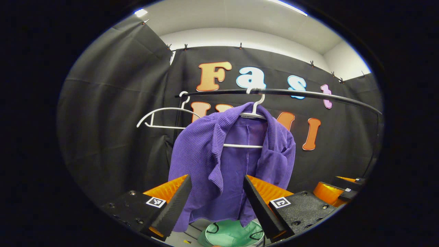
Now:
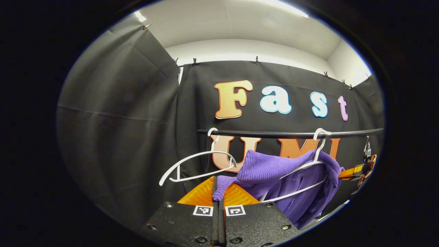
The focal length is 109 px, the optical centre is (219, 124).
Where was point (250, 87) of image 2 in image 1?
[229, 67]
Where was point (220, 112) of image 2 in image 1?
[200, 86]
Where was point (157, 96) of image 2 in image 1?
[150, 74]
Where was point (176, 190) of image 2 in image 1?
[159, 157]
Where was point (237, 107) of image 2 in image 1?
[215, 83]
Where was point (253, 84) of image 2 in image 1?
[232, 65]
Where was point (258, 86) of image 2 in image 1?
[237, 66]
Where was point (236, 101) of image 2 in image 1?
[215, 78]
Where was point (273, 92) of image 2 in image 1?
[250, 72]
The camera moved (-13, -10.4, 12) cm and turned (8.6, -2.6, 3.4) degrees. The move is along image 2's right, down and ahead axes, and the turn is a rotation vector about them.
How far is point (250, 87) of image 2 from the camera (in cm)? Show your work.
Same point in image 1: (229, 67)
Lens distortion: too large to triangulate
Depth: about 70.7 cm
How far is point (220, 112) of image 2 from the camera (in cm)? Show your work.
Same point in image 1: (200, 86)
Lens distortion: too large to triangulate
Depth: about 71.3 cm
